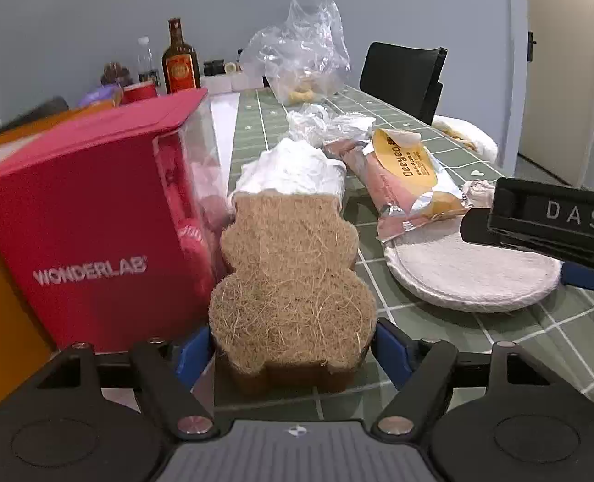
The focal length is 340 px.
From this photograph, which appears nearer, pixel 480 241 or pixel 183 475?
pixel 183 475

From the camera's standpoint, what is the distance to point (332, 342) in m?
0.125

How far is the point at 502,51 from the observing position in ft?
3.472

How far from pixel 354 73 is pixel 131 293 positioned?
1.097 m

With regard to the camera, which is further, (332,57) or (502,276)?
(332,57)

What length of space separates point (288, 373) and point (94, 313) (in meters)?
0.108

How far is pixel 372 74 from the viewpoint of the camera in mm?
846

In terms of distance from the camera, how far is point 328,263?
154 millimetres

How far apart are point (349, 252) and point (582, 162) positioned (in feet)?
8.466

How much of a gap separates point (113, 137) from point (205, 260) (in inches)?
2.80

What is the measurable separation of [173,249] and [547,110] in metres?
2.838

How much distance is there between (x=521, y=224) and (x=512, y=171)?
1.608 meters

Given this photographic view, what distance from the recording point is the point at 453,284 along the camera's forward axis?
18.9 centimetres

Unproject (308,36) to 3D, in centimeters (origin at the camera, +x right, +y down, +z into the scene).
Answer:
(3.0, -53.5, 78.4)

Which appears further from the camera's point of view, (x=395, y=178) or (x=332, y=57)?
(x=332, y=57)

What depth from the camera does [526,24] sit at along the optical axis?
0.985 m

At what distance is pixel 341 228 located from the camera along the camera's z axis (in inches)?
6.78

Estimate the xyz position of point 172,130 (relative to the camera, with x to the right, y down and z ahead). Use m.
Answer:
(-0.047, -0.042, 0.118)

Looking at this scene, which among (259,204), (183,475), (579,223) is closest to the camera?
(183,475)

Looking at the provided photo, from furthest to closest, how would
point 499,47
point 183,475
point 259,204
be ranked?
point 499,47 → point 259,204 → point 183,475

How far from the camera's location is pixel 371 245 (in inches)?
9.62

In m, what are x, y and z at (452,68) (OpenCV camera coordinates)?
(0.588, -0.654, 1.084)

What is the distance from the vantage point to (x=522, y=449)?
4.4 cm
